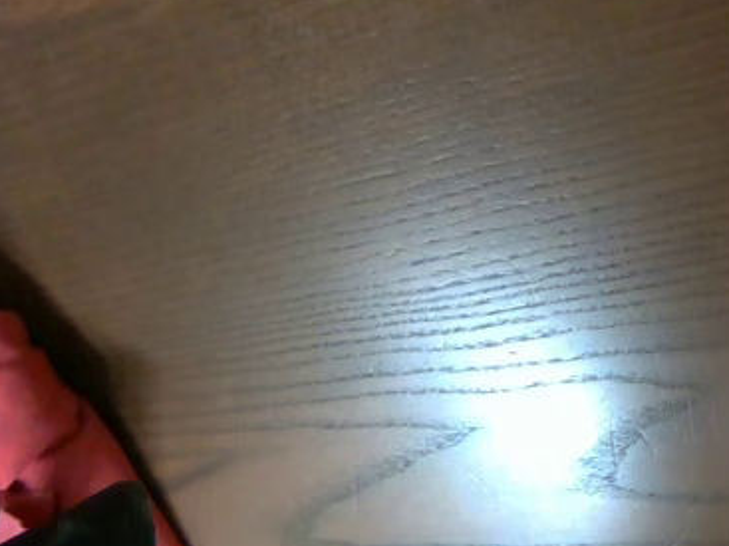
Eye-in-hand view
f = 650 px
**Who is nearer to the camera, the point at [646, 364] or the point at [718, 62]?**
the point at [718, 62]

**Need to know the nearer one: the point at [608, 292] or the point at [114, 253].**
the point at [608, 292]

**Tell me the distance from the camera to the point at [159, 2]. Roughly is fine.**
23 cm

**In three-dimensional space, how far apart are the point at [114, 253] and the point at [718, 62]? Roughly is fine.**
23 cm

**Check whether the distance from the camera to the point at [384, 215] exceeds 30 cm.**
no

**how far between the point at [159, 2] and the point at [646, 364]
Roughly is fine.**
21 cm

